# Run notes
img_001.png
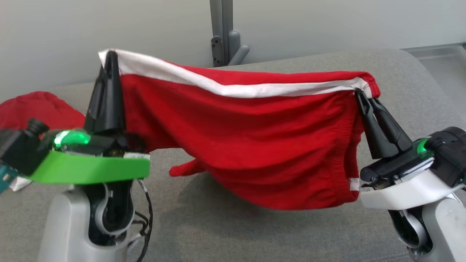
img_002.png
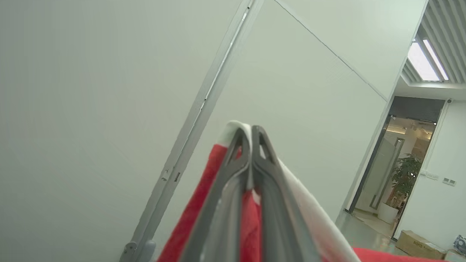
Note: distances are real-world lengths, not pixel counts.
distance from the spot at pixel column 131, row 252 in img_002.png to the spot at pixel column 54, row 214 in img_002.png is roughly 22 cm
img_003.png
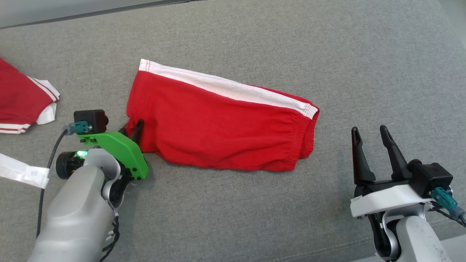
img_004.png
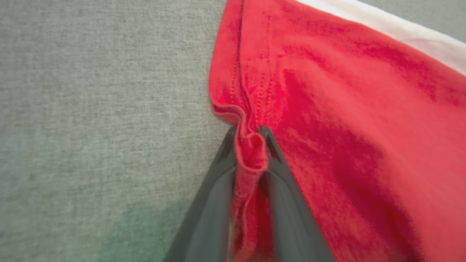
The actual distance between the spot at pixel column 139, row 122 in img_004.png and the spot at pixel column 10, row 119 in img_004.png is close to 5 cm.
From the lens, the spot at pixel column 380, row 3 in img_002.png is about 86 cm away.
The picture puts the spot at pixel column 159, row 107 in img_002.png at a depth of 58 cm.
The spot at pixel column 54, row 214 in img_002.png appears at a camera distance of 53 cm.
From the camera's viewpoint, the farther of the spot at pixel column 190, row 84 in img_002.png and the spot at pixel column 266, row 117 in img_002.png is the spot at pixel column 266, row 117 in img_002.png.
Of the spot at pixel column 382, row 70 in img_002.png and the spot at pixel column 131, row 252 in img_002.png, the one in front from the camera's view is the spot at pixel column 131, row 252 in img_002.png.
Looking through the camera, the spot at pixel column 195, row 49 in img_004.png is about 11 cm away.
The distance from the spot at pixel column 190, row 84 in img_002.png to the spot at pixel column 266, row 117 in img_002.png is 29 cm.
